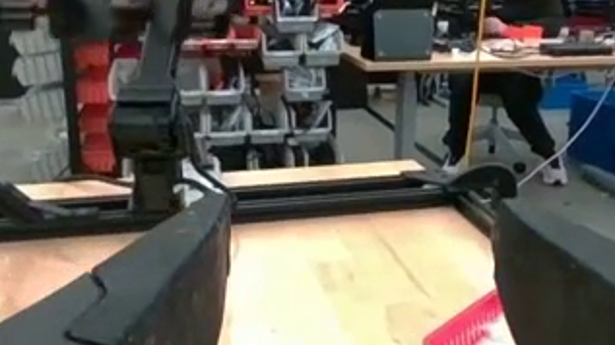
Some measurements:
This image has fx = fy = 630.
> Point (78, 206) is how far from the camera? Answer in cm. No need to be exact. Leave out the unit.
75
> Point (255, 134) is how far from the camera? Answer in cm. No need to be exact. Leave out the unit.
228
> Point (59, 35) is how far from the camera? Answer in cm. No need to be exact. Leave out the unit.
44
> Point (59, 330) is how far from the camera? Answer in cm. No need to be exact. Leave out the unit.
6
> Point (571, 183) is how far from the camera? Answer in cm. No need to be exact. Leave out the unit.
319
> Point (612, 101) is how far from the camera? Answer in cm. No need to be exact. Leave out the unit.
317
